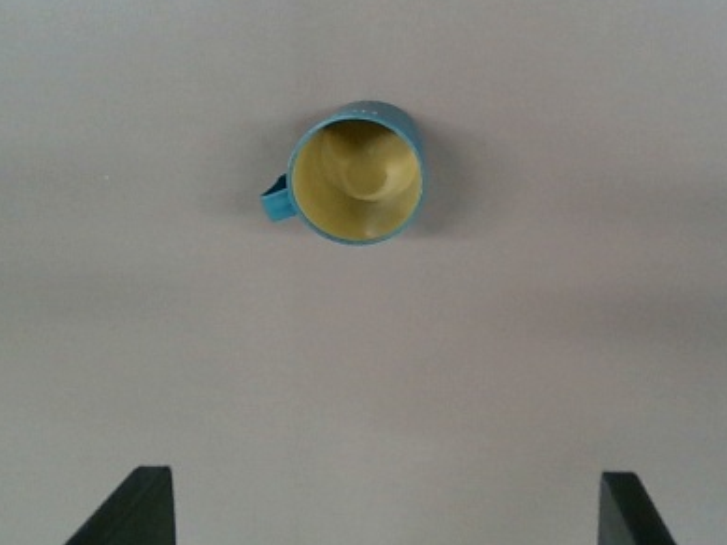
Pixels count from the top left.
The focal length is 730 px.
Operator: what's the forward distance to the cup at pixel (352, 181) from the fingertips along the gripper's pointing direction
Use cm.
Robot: 38.0
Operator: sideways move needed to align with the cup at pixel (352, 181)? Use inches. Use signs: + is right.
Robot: -2.0
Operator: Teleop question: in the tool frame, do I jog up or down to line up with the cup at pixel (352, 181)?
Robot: up
